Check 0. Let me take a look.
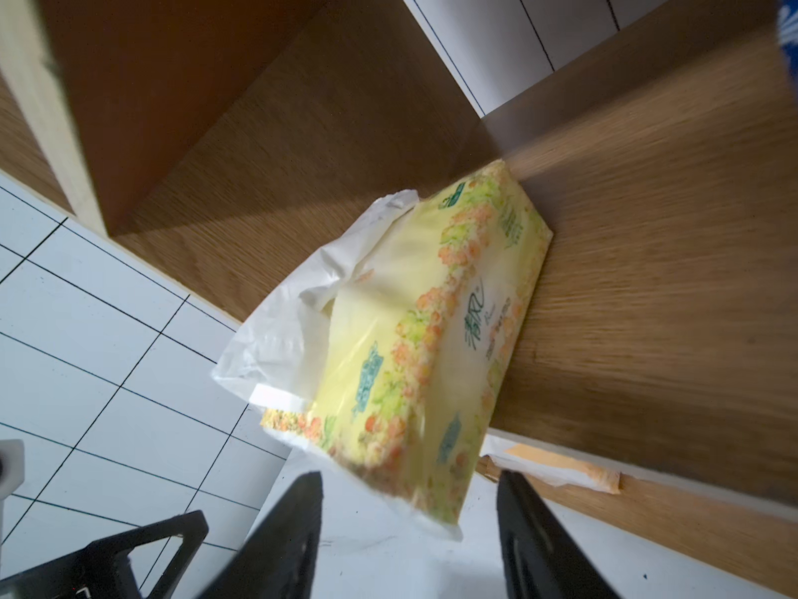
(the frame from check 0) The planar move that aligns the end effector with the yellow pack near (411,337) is 0.1 centimetres to the left and 3.0 centimetres up.
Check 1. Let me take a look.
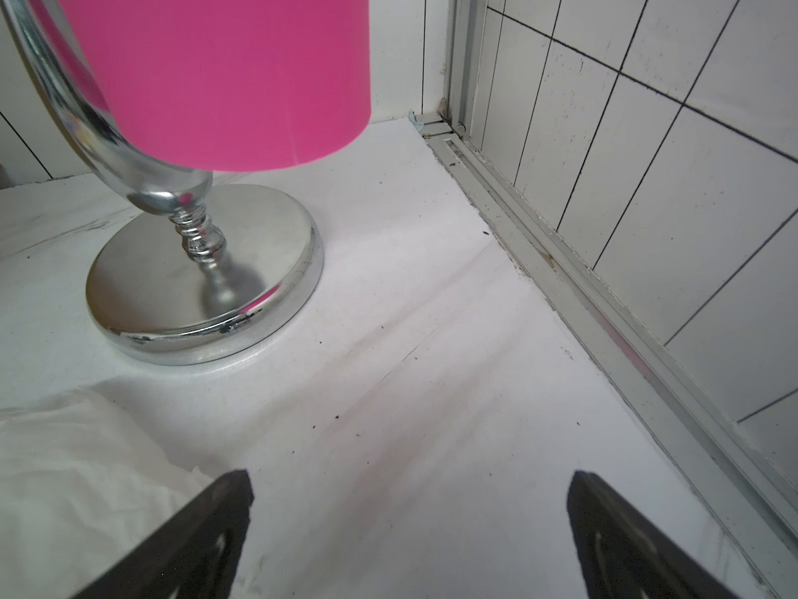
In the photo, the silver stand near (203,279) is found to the left of the gripper.
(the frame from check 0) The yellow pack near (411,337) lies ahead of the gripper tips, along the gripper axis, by 2.8 centimetres.
